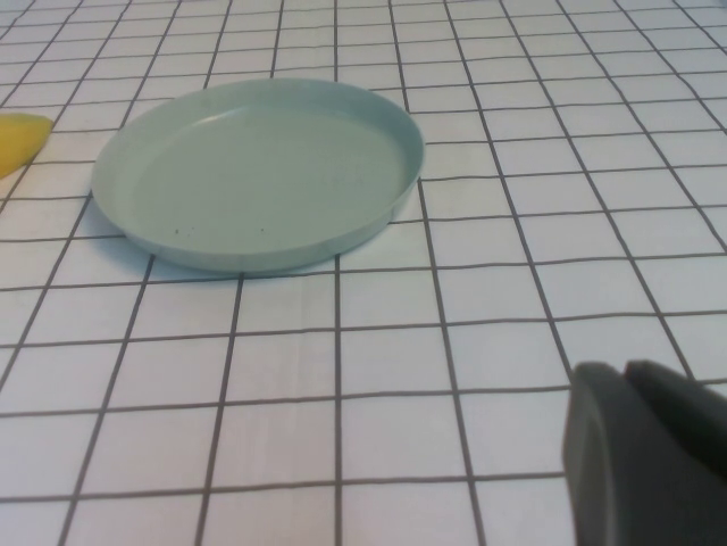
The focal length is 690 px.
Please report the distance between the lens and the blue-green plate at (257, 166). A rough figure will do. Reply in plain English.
The blue-green plate at (257, 166) is at a depth of 43 cm.
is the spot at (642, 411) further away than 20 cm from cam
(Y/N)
N
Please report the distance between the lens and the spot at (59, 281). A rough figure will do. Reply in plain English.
The spot at (59, 281) appears at a camera distance of 36 cm.
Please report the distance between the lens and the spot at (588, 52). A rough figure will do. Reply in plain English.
From the viewpoint of this photo, the spot at (588, 52) is 55 cm away.
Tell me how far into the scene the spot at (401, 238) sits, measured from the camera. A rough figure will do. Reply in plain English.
Seen from the camera, the spot at (401, 238) lies at a depth of 38 cm.
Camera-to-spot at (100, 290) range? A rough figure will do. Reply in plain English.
The spot at (100, 290) lies at roughly 36 cm from the camera.
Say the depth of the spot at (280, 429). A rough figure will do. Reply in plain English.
The camera sees the spot at (280, 429) at a depth of 29 cm.
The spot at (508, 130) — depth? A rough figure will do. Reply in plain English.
Along the camera's viewing axis, the spot at (508, 130) is 46 cm out.
